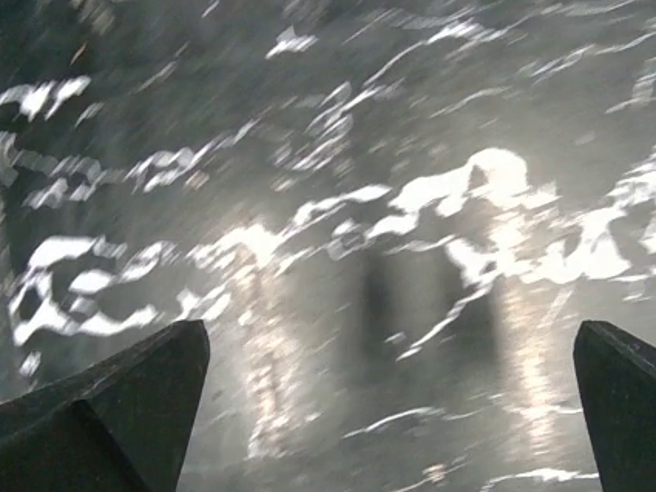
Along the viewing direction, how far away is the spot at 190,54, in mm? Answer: About 282 mm
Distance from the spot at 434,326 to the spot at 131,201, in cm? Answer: About 13.4 cm
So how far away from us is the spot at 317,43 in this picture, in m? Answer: About 0.275 m
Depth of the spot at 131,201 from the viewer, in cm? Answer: About 28.5 cm
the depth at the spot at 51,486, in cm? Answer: About 8.8 cm
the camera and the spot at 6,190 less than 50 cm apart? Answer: Yes
